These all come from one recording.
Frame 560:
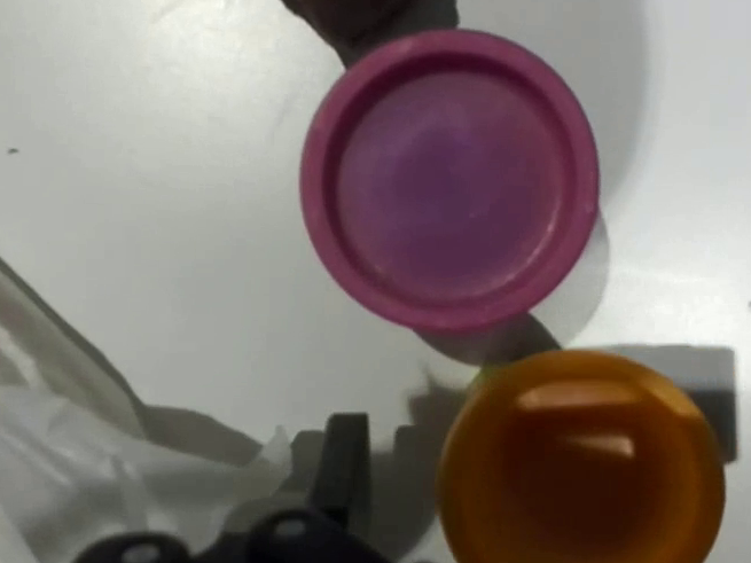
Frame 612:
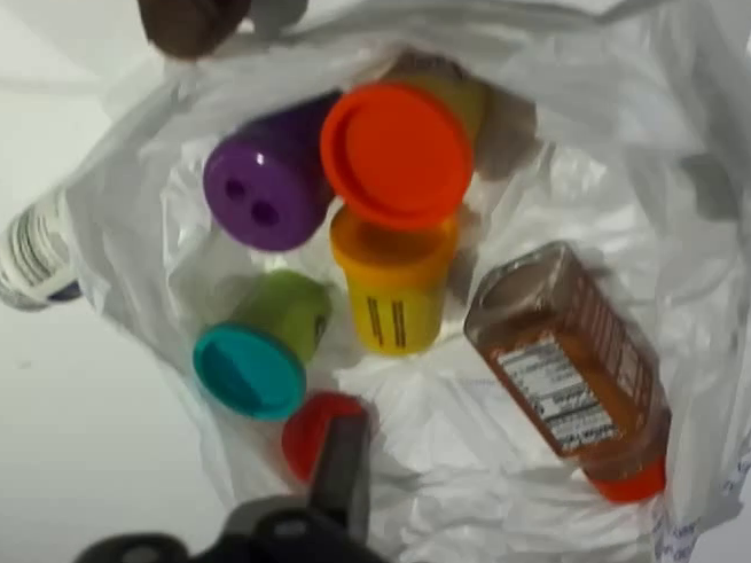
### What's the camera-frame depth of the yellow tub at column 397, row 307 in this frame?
approx. 13.1 inches

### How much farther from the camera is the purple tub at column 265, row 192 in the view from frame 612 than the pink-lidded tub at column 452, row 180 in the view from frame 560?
5.9 inches

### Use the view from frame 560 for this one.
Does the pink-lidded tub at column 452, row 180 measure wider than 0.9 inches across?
yep

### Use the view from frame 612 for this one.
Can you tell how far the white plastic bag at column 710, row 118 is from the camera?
approx. 10.3 inches

